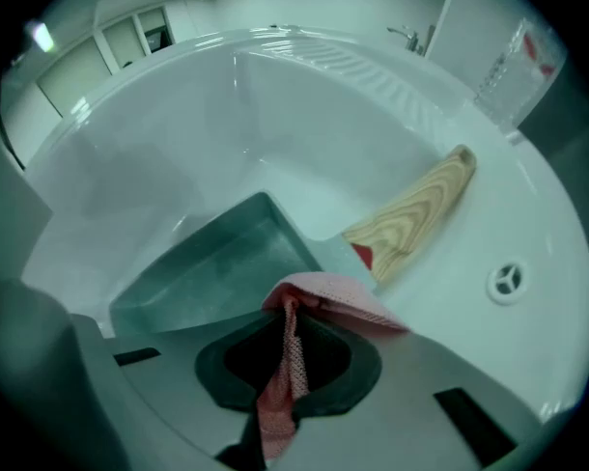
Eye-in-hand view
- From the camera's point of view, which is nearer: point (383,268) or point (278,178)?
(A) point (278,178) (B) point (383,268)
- B
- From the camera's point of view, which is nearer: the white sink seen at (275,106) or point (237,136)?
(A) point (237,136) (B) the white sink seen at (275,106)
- B
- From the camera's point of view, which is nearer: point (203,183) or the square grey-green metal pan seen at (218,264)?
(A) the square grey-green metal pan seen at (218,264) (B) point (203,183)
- A
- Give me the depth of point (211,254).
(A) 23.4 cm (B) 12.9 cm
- B
